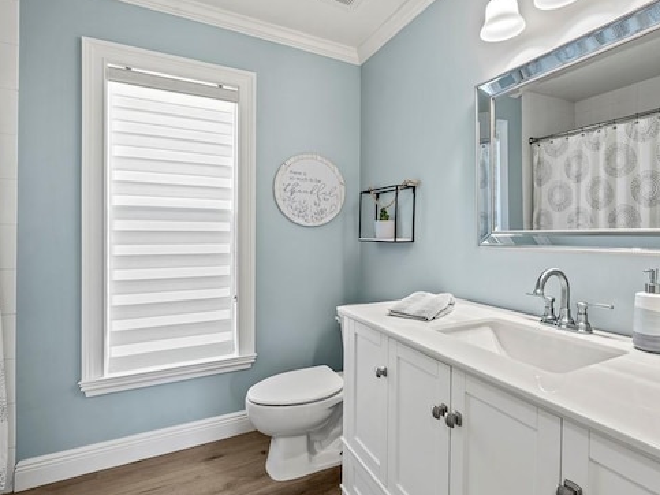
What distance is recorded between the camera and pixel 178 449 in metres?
2.15

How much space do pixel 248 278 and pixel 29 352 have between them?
103 cm

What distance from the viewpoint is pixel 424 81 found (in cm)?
186

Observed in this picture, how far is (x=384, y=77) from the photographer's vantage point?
224 cm

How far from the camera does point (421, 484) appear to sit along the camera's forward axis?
3.44 feet

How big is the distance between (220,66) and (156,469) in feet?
7.23

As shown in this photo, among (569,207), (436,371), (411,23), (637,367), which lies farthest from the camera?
(411,23)

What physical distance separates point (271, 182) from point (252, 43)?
0.85 meters

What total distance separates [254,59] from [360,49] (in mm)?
714

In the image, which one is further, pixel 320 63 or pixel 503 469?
pixel 320 63

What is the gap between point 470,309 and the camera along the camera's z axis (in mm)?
1413

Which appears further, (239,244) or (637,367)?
(239,244)

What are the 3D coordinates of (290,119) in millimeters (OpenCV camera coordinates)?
(-239, -819, 2362)

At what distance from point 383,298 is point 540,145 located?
129cm

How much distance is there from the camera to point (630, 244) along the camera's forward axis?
979 millimetres

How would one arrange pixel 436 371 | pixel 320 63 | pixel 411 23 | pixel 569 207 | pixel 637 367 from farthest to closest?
pixel 320 63, pixel 411 23, pixel 569 207, pixel 436 371, pixel 637 367

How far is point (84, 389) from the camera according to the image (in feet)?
6.46

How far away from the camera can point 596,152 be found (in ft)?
3.51

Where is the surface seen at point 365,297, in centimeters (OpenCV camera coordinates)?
(25, 33, 248)

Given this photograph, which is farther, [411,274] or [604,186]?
[411,274]

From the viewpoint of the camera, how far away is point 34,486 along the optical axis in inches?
75.3

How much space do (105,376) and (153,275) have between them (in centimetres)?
54

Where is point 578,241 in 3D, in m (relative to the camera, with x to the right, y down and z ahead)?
(0.82, -0.02, 1.12)
